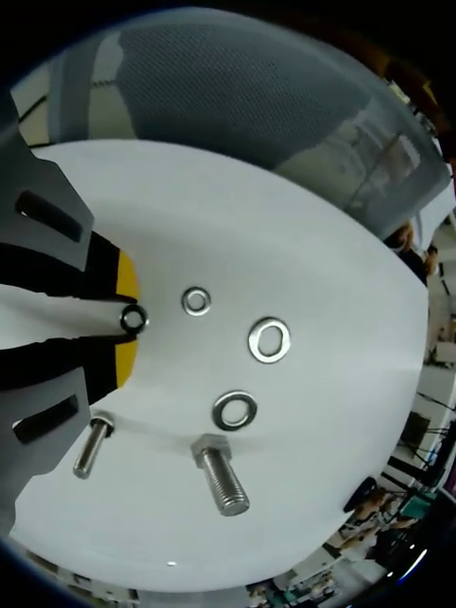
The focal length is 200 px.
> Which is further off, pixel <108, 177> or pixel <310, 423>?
Pixel <310, 423> sits farther back.
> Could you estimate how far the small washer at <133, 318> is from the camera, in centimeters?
It's roughly 12.2 cm from the lens.
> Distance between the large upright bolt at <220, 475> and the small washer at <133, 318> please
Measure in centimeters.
About 11.8 cm apart.
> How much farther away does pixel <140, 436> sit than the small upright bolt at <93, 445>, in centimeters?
Something like 4.0 cm.
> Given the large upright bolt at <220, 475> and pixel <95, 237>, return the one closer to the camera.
Pixel <95, 237>.
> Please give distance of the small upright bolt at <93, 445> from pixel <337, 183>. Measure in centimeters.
It's about 33.8 cm.
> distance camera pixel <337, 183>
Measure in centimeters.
18.3 cm, roughly.
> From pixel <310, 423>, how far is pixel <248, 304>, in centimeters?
Looks like 13.5 cm.
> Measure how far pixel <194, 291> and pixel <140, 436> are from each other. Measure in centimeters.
Straight line: 11.6 cm.
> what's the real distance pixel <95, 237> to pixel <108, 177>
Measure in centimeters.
About 10.0 cm.
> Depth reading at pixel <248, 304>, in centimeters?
I'd say 14.5 cm.
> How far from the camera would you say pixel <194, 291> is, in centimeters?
Roughly 13.4 cm.
